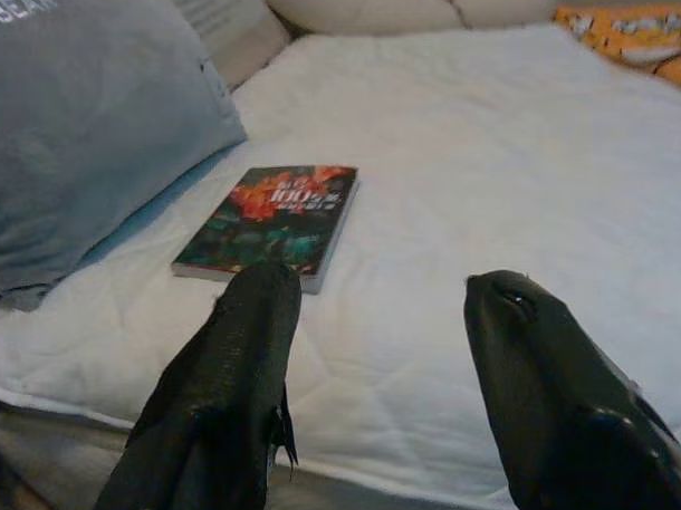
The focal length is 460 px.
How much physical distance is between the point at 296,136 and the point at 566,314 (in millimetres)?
659

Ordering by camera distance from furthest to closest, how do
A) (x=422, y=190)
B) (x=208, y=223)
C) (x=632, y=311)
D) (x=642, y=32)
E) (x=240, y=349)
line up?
1. (x=642, y=32)
2. (x=422, y=190)
3. (x=208, y=223)
4. (x=632, y=311)
5. (x=240, y=349)

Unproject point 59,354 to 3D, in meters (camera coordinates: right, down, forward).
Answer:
(-0.246, 0.087, 0.401)

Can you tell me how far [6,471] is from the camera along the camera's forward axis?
1.579 feet

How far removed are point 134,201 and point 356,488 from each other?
36.8cm

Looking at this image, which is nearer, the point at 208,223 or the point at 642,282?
the point at 642,282

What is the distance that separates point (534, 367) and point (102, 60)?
52.1cm

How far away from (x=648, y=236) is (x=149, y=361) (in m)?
0.488

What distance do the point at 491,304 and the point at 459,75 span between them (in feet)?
2.986

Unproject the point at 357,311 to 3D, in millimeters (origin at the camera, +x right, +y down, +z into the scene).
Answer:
(14, 50, 397)

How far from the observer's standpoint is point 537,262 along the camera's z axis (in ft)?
1.411

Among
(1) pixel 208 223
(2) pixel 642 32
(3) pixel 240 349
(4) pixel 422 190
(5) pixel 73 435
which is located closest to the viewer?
(3) pixel 240 349

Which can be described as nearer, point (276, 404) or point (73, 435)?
point (276, 404)

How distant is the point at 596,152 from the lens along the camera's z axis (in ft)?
1.967

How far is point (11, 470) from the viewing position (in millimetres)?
474

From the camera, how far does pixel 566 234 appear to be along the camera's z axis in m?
0.462

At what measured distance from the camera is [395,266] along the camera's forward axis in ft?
1.434

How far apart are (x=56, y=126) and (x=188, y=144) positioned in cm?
16.6

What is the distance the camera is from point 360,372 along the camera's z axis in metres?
0.366

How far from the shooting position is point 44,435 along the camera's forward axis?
425 millimetres

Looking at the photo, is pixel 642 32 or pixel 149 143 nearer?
pixel 149 143

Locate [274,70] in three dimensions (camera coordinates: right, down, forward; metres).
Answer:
(-0.148, -0.406, 1.008)

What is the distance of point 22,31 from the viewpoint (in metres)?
0.409
